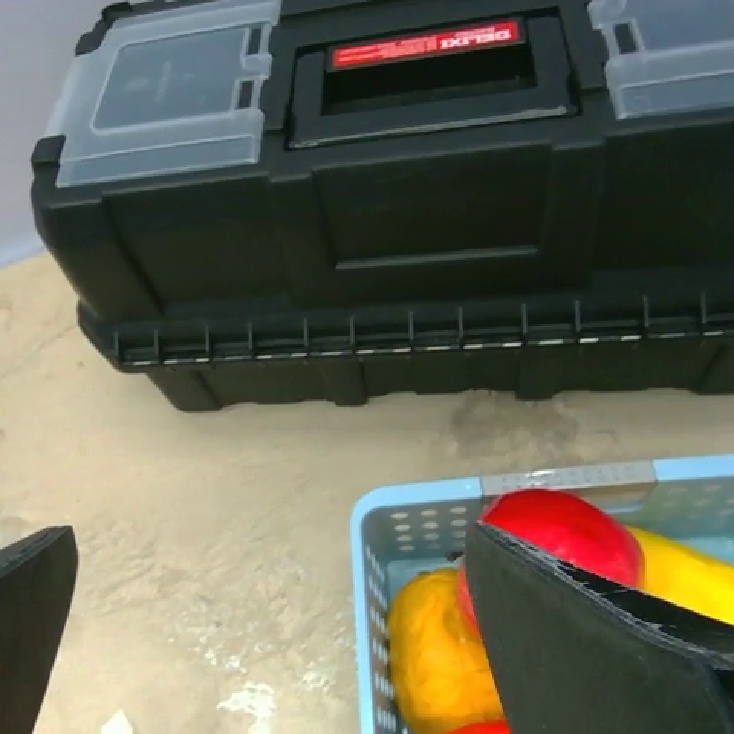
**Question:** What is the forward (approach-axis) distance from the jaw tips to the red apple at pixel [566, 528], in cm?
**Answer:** 7.3 centimeters

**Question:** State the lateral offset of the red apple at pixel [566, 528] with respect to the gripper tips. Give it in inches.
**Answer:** right 4.8 inches

